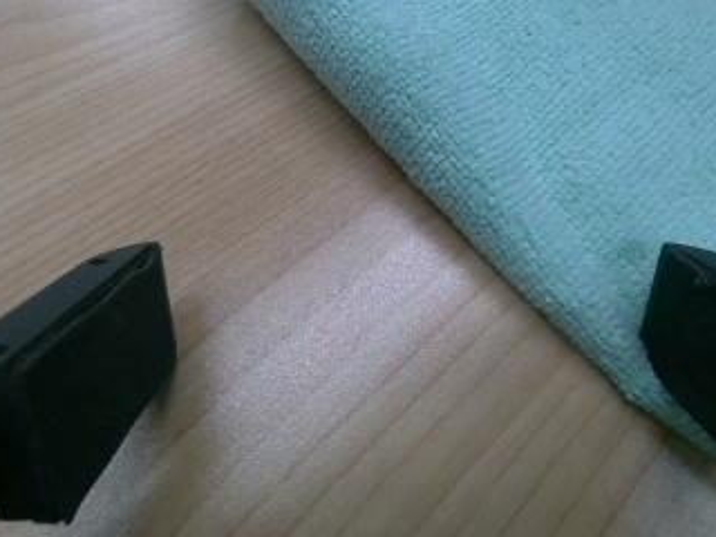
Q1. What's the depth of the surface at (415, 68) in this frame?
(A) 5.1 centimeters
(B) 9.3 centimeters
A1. B

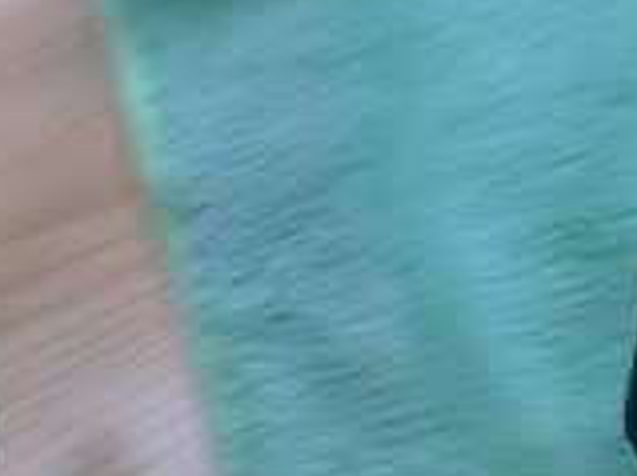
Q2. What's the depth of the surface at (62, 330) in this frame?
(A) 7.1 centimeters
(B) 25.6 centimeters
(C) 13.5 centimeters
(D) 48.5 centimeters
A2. C

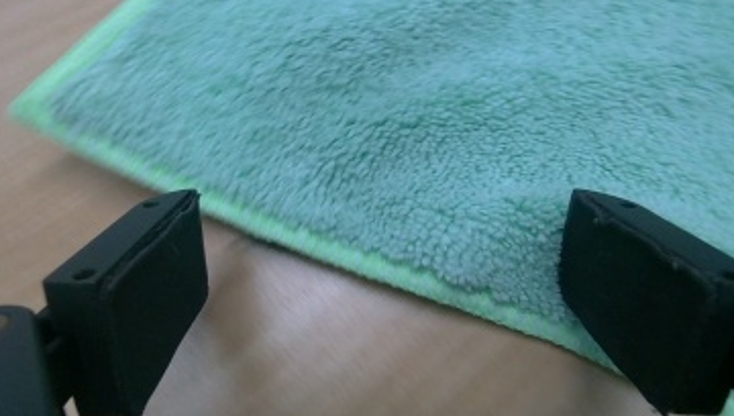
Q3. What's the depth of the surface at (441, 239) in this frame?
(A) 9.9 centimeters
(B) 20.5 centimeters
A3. A

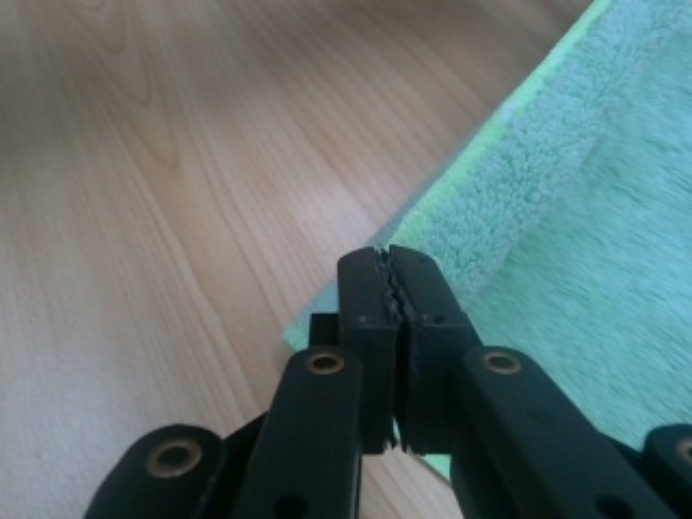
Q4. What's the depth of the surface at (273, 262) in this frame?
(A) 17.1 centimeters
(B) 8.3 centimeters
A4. A

